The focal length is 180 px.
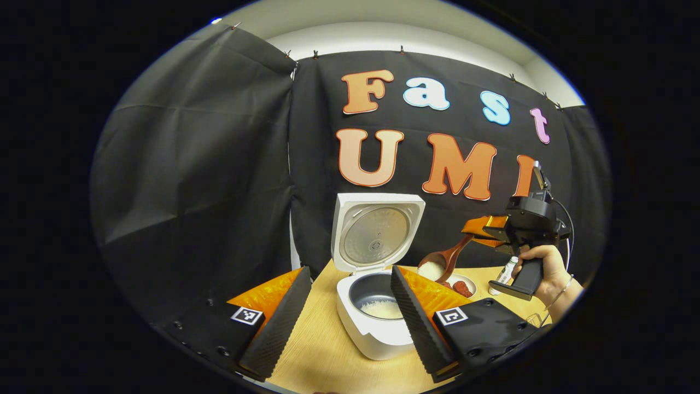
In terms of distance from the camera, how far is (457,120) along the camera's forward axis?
2.187ft

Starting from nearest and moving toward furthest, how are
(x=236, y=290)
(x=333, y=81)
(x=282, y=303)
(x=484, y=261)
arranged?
(x=282, y=303), (x=236, y=290), (x=484, y=261), (x=333, y=81)

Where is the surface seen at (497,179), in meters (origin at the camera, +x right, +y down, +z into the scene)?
(0.735, -0.102, 0.644)

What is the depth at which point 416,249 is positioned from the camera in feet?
2.624

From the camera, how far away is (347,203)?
1.065 ft

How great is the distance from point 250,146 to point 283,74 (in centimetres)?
62.9

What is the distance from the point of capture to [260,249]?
2.310ft

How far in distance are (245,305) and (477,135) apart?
39.11 inches

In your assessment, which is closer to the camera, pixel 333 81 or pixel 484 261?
pixel 484 261

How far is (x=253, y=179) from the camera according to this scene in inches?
26.84

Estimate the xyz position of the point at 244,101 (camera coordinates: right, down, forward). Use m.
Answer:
(-0.482, -0.494, 0.567)

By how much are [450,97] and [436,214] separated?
2.281 ft

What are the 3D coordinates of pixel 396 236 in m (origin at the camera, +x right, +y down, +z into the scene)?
(0.114, 0.109, 0.415)

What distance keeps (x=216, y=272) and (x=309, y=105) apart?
1.046m

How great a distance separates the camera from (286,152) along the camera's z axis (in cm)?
89.8

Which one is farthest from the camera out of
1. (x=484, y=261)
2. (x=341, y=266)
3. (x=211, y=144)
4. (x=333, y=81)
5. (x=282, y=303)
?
(x=333, y=81)

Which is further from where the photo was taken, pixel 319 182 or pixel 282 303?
pixel 319 182

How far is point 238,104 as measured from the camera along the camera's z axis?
539 mm

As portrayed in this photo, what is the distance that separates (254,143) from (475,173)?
1045 mm

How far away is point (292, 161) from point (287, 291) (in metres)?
0.911

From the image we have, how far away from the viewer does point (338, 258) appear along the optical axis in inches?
14.68

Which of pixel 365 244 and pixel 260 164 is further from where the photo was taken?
pixel 260 164

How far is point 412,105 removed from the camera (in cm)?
72.0
